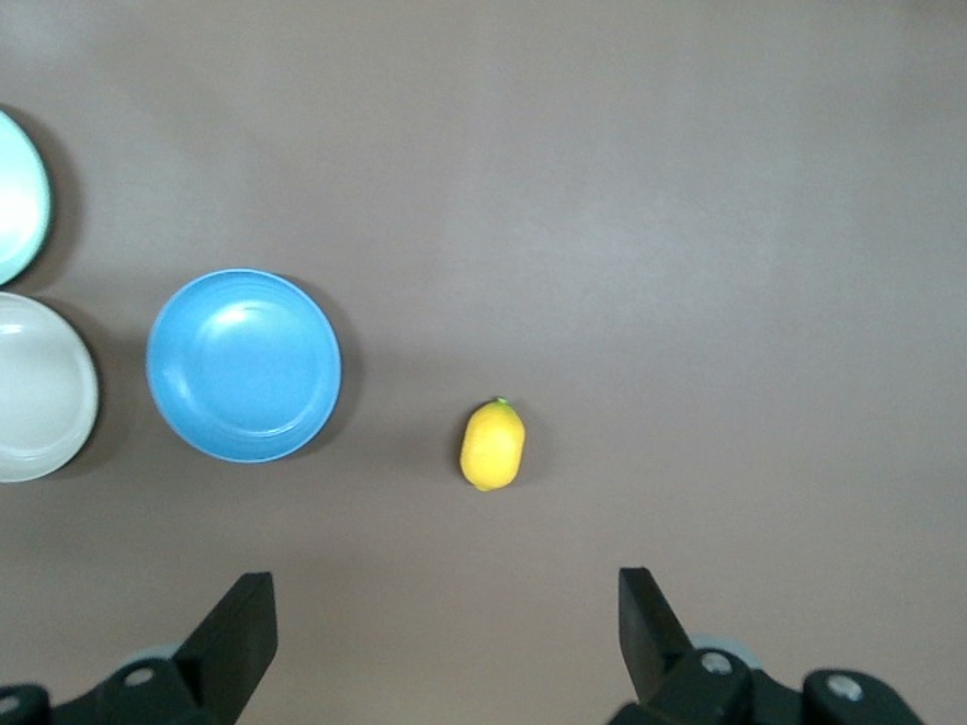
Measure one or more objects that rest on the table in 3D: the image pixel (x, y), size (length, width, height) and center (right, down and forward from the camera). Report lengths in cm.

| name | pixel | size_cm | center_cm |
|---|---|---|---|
| blue plate | [244, 364] | [19.8, 19.4, 2.0] | [-24.8, 0.5, 61.3] |

